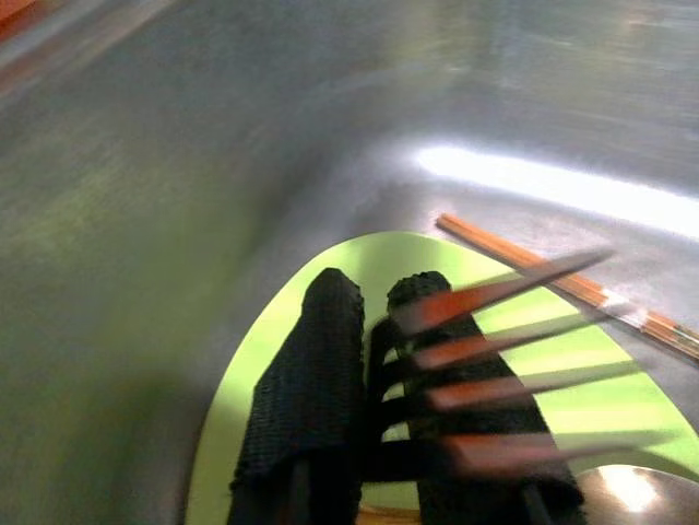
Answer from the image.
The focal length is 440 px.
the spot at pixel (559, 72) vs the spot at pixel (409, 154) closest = spot at pixel (559, 72)
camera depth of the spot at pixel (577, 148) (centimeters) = 25.3
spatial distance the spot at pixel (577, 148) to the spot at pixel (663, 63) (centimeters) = 5.5
